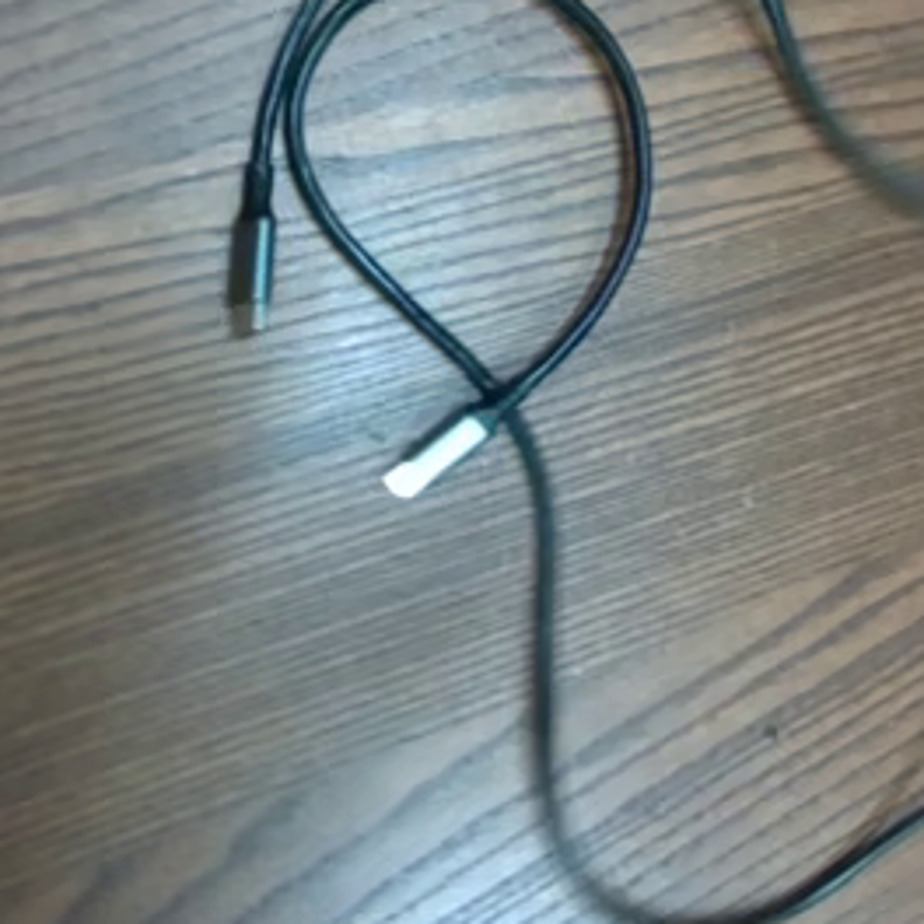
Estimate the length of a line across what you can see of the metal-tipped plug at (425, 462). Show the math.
True span ≈ 3.2 cm
Edge pixels: (388, 491), (486, 416)
Span in pixels = √((486 − 388)² + (491 − 416)²) = 123 px
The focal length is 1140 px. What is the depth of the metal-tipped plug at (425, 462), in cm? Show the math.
Distance from the camera = focal length × true span / span in pixels = 1140 × 3.2 / 123 = 29.7 cm
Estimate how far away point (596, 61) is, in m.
0.313
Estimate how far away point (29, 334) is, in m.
0.276
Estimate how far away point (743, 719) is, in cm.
33.3
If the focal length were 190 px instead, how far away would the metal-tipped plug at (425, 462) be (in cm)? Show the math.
Distance from the camera = focal length × true span / span in pixels = 190 × 3.2 / 123 = 4.9 cm
